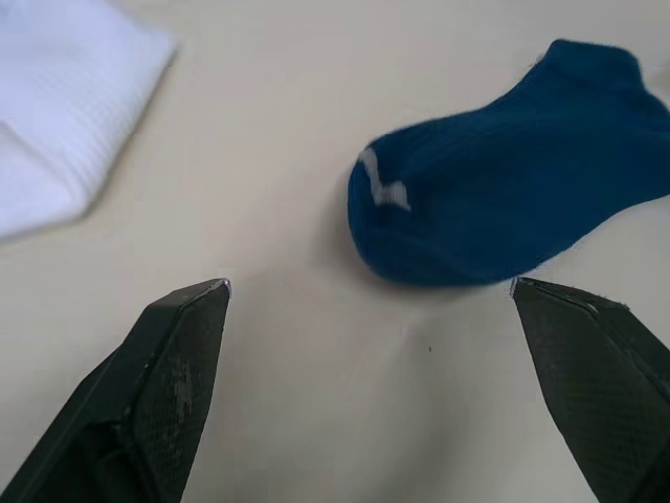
Query: Depth reading at point [427, 298], in inches? Leave out the unit.
Result: 5.6
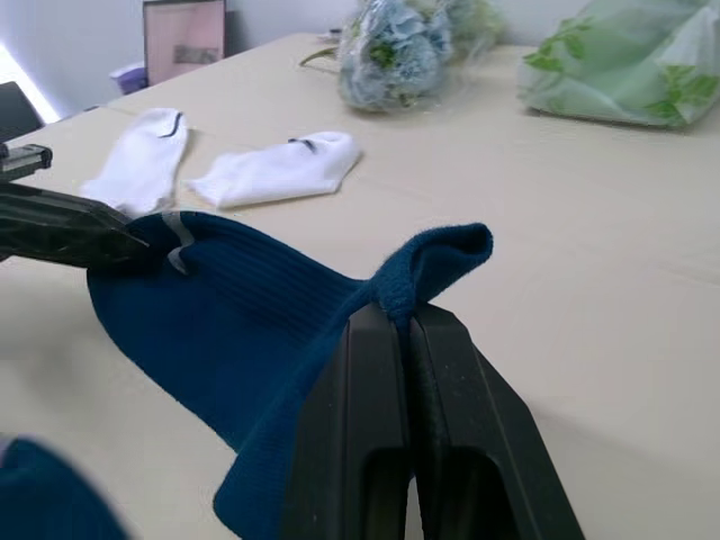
Query: Depth reading at point [560, 47], in inches? Leave out the unit.
Result: 15.3
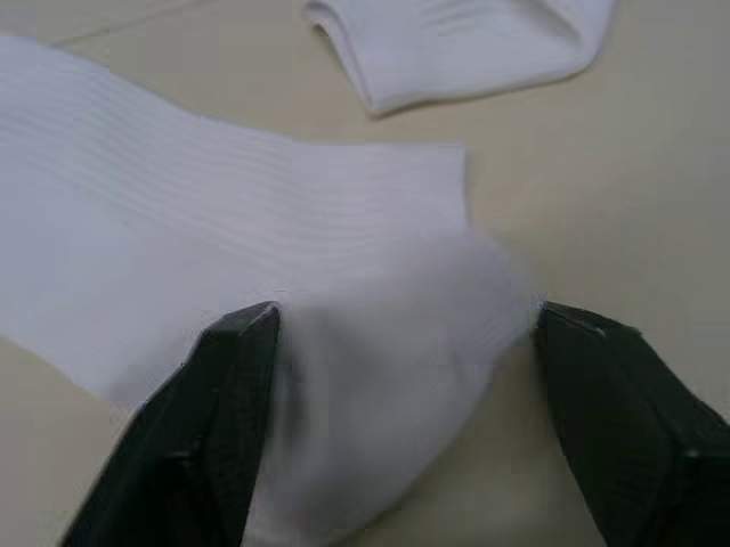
Query: Depth reading at point [219, 185], in inches? Leave out the unit.
Result: 4.7
